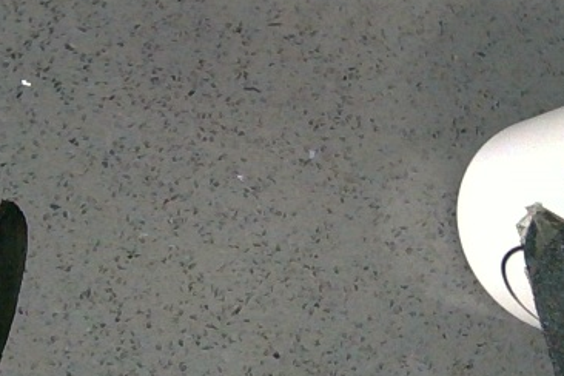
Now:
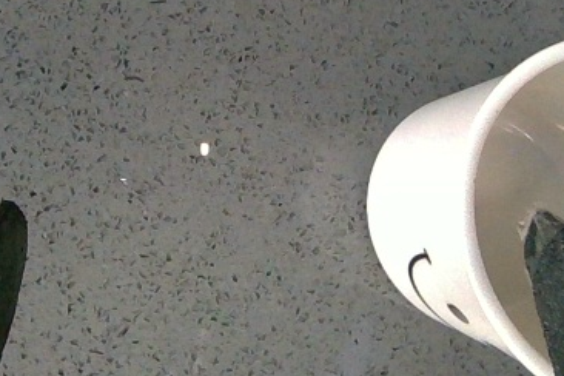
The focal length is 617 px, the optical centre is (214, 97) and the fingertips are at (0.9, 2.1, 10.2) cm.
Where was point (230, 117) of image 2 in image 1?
[335, 128]
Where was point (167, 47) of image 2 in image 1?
[281, 63]
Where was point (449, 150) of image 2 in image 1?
[544, 154]
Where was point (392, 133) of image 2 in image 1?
[479, 150]
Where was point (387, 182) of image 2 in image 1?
[478, 190]
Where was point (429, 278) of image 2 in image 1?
[520, 273]
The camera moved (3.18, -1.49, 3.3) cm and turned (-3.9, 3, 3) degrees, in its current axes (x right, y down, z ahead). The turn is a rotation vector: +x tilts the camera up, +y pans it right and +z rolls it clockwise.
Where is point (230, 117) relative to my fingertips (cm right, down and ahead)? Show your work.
Same point in image 1: (335, 128)
Lens distortion: small
With the camera's turn undone = (335, 128) rotated by (3.9, -3, -3) degrees = (302, 80)
Disparity in x = 302 − 230 = 72 px
Pixels from centre = 302 − 214 = 88 px
Depth = (focal length × move right − pixels from centre × move ahead) / disparity = (617 × 3.18 − 88 × 3.3) / 72 = (1962.06 − 290.4) / 72 = 1671.66 / 72 = 23.2 cm
Right of the camera = (x − centre x) × depth / focal length = (230 − 214) × 23.2 / 617 = 0.6 cm
Down from the camera = (y − centre y) × depth / focal length = (117 − 97) × 23.2 / 617 = 0.8 cm
Offset = (right, down, depth) − fingertips = (0.6, 0.8, 23.2) − (0.9, 2.1, 10.2) = (-0.3, -1.3, 13.0) cm
Is that point where the fingertips would close? no
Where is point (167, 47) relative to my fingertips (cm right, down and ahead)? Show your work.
Same point in image 1: (281, 63)
Lens distortion: small
With the camera's turn undone = (281, 63) rotated by (3.9, -3, -3) degrees = (246, 18)
Disparity in x = 246 − 167 = 79 px
Pixels from centre = 246 − 214 = 32 px
Depth = (focal length × move right − pixels from centre × move ahead) / disparity = (617 × 3.18 − 32 × 3.3) / 79 = (1962.06 − 105.6) / 79 = 1856.46 / 79 = 23.5 cm
Right of the camera = (x − centre x) × depth / focal length = (167 − 214) × 23.5 / 617 = -1.8 cm
Down from the camera = (y − centre y) × depth / focal length = (47 − 97) × 23.5 / 617 = -1.9 cm
Offset = (right, down, depth) − fingertips = (-1.8, -1.9, 23.5) − (0.9, 2.1, 10.2) = (-2.7, -4.0, 13.3) cm
Is that point where the fingertips would close? no
